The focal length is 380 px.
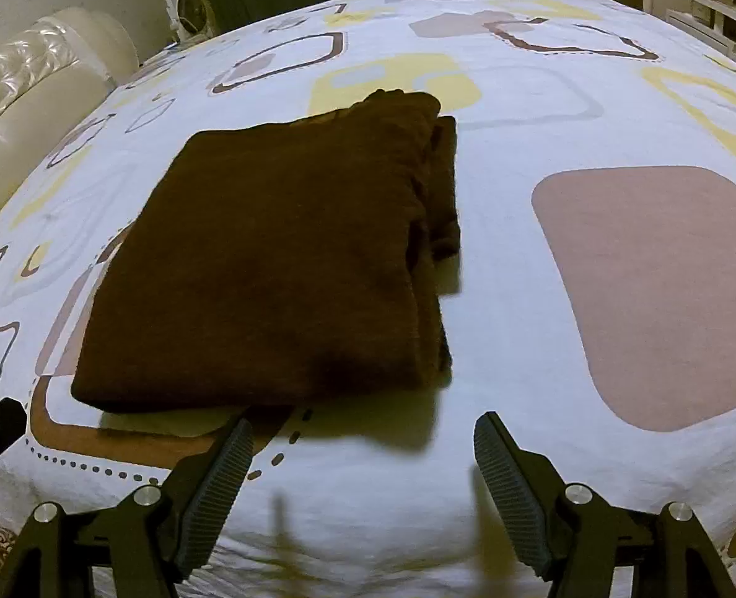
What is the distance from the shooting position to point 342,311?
0.447 ft

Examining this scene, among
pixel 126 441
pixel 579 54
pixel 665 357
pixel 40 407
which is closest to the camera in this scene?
pixel 665 357

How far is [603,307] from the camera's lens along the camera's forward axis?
157 mm

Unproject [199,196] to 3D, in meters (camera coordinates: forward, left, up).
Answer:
(0.210, 0.101, 0.063)

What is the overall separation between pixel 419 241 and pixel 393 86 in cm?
27.9

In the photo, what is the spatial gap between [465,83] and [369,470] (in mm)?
351

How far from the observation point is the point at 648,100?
258mm

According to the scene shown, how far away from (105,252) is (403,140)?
0.297 metres

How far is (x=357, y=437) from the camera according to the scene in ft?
0.492

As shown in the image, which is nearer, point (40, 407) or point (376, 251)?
point (376, 251)

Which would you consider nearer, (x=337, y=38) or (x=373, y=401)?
(x=373, y=401)

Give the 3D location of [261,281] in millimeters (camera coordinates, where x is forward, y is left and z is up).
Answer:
(157, 44, 8)

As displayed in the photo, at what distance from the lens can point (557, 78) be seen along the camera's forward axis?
0.308m

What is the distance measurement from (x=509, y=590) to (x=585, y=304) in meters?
0.129

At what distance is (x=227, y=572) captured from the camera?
0.401 feet

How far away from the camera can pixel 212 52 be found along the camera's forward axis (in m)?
0.911

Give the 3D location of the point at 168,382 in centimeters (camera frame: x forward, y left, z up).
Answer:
(15.1, 8.9, -3.6)

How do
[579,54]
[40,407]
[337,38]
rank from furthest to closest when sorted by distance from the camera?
[337,38]
[579,54]
[40,407]

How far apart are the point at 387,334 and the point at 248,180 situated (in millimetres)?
136

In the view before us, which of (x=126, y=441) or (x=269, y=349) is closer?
(x=269, y=349)

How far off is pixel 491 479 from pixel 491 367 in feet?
0.208

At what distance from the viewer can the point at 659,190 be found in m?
0.189

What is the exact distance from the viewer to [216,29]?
2008 millimetres
